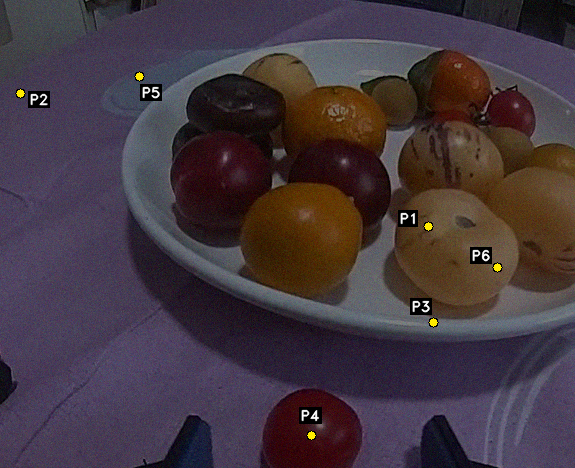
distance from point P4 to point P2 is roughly forty-seven centimetres
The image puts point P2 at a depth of forty-one centimetres.
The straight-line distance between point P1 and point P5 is thirty-three centimetres.
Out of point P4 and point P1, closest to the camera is point P4.
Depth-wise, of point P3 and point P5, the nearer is point P3.
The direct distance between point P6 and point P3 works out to four centimetres.
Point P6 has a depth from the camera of fourteen centimetres.
